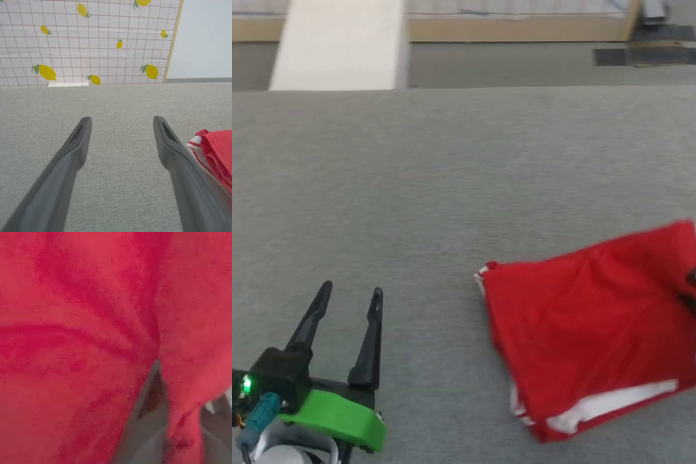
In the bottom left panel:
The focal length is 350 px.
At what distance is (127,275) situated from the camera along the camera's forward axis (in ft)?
0.44

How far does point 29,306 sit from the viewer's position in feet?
0.47

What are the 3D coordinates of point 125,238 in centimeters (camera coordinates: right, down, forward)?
(0.4, -4.4, 13.8)

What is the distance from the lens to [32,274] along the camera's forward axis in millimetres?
144

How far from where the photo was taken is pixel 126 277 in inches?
5.24

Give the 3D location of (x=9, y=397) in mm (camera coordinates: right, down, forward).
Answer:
(-39, 18, 137)

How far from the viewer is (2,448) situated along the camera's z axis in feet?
0.43

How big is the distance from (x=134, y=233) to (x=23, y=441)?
8.9 centimetres

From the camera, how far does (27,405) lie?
136 millimetres

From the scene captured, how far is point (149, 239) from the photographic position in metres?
0.13

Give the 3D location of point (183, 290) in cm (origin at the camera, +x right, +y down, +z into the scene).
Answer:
(2.2, -1.9, 11.1)

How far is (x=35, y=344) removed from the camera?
142 millimetres

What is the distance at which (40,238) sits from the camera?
0.471 feet
